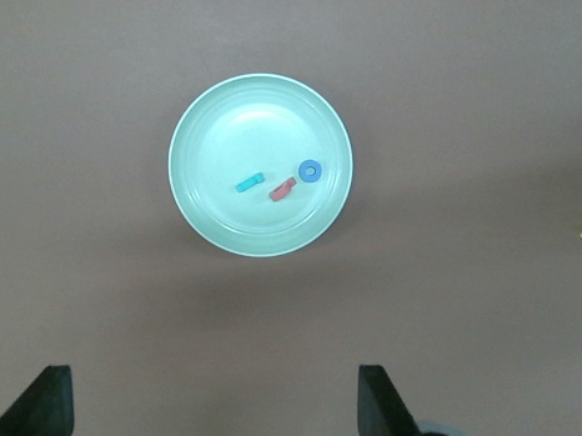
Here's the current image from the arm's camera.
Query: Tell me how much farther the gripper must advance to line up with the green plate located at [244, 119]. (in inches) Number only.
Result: 15
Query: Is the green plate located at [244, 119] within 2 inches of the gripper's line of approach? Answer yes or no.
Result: No
